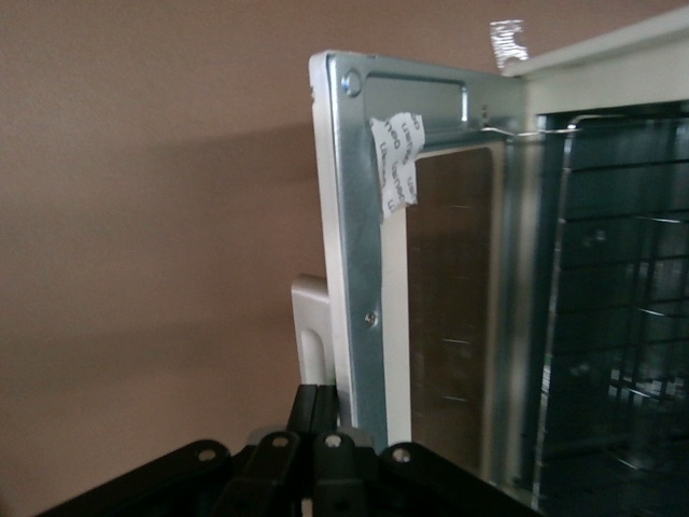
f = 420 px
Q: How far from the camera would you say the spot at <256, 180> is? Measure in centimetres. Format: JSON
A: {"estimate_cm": 26.3}
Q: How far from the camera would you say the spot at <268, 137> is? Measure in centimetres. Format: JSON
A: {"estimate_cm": 25.7}
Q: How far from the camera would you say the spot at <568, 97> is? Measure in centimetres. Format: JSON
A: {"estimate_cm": 18.9}
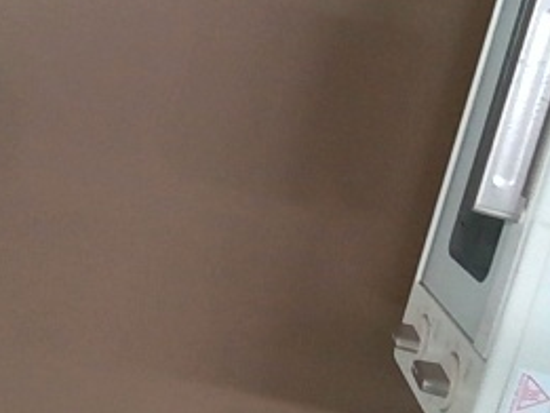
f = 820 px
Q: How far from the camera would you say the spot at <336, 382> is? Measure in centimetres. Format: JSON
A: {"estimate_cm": 68.2}
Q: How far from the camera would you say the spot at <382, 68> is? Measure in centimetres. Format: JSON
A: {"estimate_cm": 63.5}
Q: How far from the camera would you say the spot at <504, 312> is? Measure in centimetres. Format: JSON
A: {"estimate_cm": 45.9}
